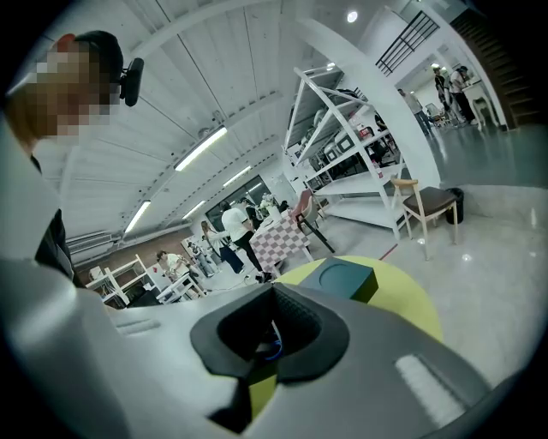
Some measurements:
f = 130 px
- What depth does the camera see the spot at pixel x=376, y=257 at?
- Approx. 1.09 m.
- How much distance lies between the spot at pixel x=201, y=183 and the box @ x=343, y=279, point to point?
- Approx. 4.48 m.
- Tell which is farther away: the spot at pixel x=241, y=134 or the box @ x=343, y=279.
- The spot at pixel x=241, y=134.
